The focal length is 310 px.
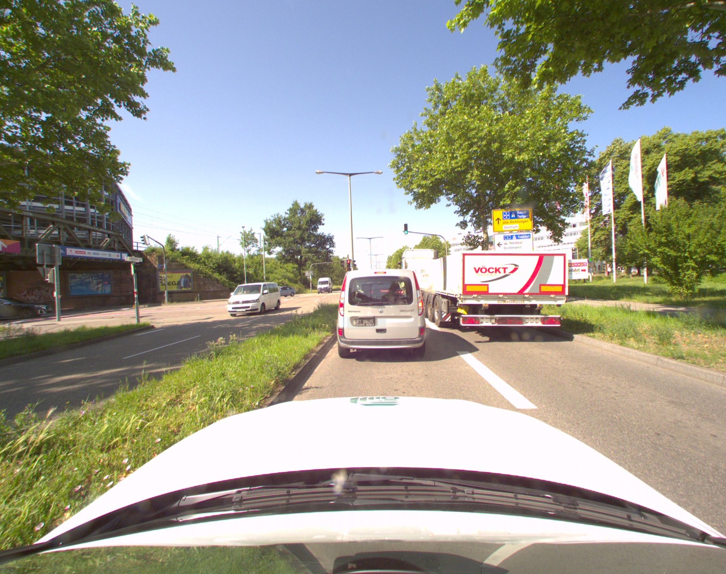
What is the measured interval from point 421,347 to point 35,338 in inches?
470

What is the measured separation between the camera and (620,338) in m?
6.64

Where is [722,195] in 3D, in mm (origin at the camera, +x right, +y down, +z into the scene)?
(20727, -5219, 17084)

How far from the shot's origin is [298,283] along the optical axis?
64164 millimetres

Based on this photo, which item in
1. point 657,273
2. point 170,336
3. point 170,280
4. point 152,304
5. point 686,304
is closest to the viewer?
point 170,336

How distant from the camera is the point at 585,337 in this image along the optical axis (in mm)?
7148

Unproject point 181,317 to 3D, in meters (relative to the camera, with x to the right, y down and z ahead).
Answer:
(-11.38, 1.88, 19.58)

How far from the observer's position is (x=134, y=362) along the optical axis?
701cm

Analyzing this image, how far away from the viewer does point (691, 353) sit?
5157 mm

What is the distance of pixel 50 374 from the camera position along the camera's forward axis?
21.3ft

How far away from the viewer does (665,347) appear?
557 centimetres

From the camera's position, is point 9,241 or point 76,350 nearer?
point 76,350

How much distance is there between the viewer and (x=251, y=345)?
655 cm

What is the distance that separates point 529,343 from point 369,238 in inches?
2136

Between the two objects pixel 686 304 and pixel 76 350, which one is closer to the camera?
pixel 76 350

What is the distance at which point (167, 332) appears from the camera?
40.2 ft

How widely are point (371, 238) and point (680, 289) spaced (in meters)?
48.6

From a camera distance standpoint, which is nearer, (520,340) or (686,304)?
(520,340)

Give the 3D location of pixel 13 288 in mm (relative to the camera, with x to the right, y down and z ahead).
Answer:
(-36456, 134, 32902)

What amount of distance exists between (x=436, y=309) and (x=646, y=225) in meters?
13.9

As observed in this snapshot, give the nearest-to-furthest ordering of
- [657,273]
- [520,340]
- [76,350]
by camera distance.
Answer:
[520,340], [76,350], [657,273]

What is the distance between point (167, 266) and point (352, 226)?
2857 centimetres

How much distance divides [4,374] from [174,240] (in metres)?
42.2
